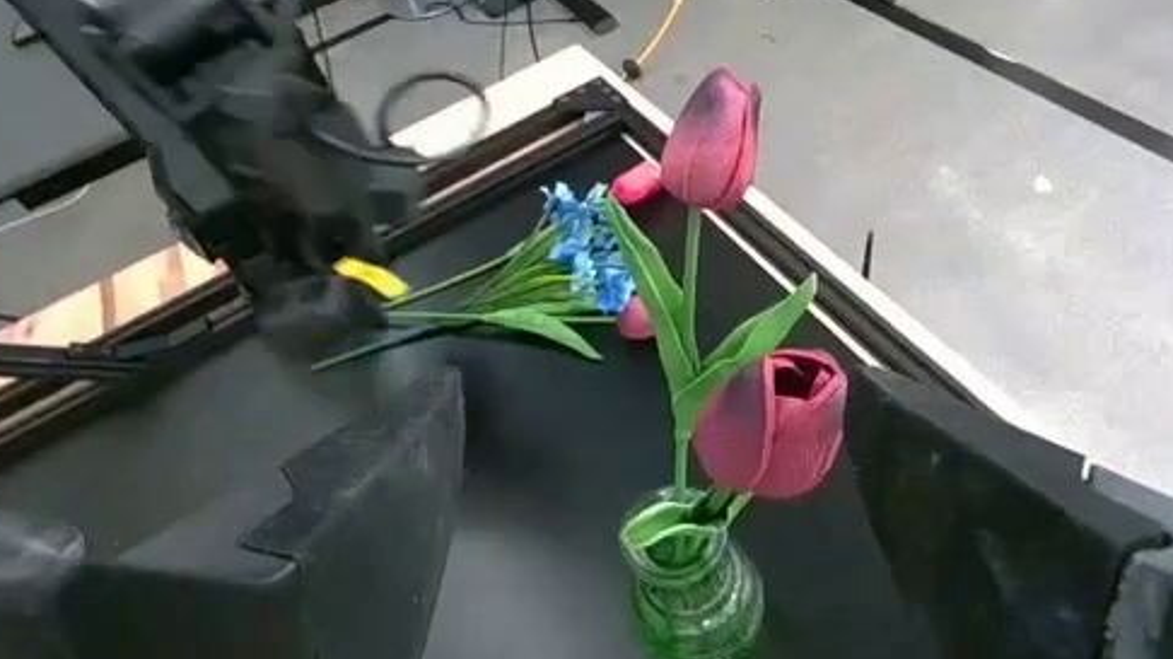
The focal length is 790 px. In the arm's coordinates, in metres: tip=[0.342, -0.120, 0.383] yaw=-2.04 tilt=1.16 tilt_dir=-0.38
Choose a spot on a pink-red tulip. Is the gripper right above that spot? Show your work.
Pink-red tulip: pixel (771, 421)
Where the gripper would land: below the picture
Gap right in the picture ≈ 0.016 m
Gap up in the picture ≈ 0.036 m
Picture right, in the arm's axes = (cos(yaw), sin(yaw)) = (cos(-2.04), sin(-2.04)) = (-0.452, -0.892)
Picture up, in the arm's axes = (-sin(yaw), cos(yaw)) = (0.892, -0.452)
Move = gap right * picture right + gap up * picture up = 0.016 * (-0.452, -0.892) + 0.036 * (0.892, -0.452) = (0.025, -0.031) m
Goal = tip + move = (0.342, -0.120) + (0.025, -0.031) = (0.367, -0.151) m
Distance to move = sqrt(0.025^2 + (-0.031)^2) = 0.040 m
Lined up (within 0.02 m)? 0.040 >= 0.02, so no
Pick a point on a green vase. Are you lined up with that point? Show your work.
Green vase: pixel (696, 587)
Where the gripper would land: below the picture
Gap right in the picture ≈ -0.021 m
Gap up in the picture ≈ 0.090 m
Picture right, in the arm's axes = (cos(yaw), sin(yaw)) = (cos(-2.04), sin(-2.04)) = (-0.452, -0.892)
Picture up, in the arm's axes = (-sin(yaw), cos(yaw)) = (0.892, -0.452)
Move = gap right * picture right + gap up * picture up = -0.021 * (-0.452, -0.892) + 0.090 * (0.892, -0.452) = (0.090, -0.022) m
Goal = tip + move = (0.342, -0.120) + (0.090, -0.022) = (0.432, -0.142) m
Distance to move = sqrt(0.090^2 + (-0.022)^2) = 0.093 m
Lined up (within 0.02 m)? 0.093 >= 0.02, so no
